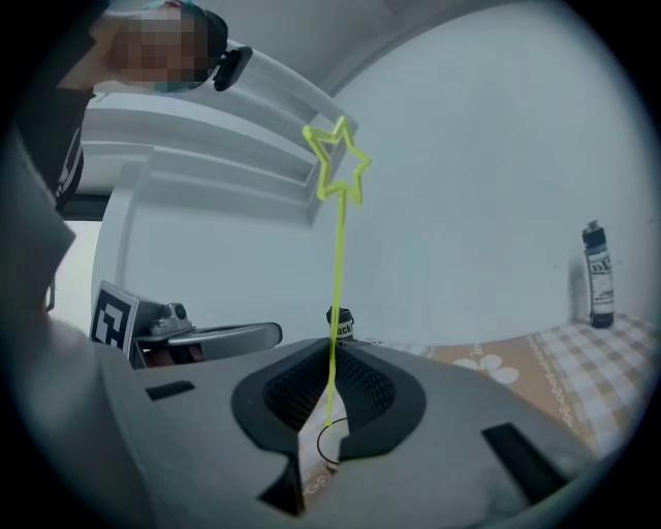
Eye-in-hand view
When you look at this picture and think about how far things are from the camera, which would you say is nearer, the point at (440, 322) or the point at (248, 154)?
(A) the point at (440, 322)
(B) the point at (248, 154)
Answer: A
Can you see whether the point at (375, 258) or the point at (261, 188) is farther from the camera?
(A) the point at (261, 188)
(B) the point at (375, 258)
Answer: A
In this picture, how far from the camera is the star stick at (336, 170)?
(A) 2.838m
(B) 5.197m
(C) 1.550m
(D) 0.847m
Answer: D
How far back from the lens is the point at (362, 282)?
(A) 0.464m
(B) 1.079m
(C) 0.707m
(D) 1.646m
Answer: C
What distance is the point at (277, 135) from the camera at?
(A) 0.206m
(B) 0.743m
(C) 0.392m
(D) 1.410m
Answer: B
